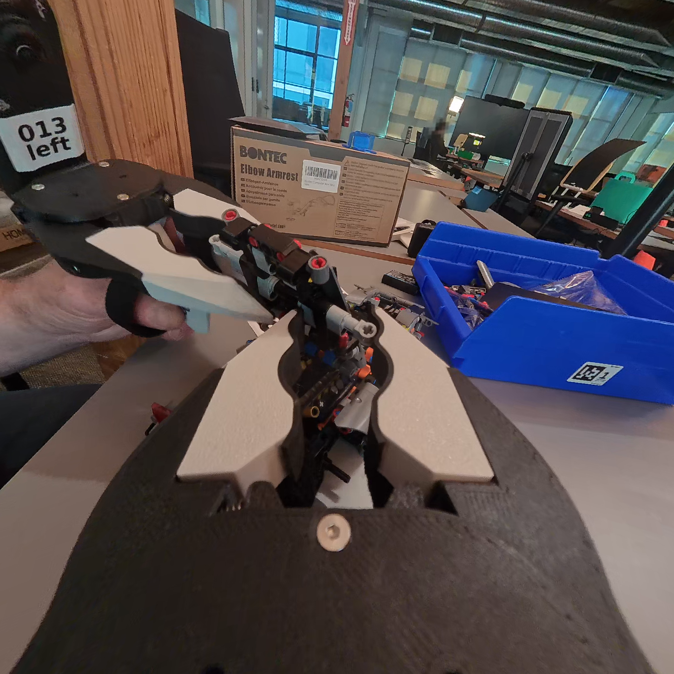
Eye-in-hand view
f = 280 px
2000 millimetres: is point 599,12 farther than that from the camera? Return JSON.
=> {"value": true}
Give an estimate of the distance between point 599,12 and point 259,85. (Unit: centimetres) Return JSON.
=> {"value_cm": 496.3}
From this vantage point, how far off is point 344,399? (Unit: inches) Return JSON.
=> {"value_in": 6.9}
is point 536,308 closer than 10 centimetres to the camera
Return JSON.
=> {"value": false}
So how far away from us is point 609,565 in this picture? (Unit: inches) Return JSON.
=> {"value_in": 7.0}
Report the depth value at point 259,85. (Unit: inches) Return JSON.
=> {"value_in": 173.6}
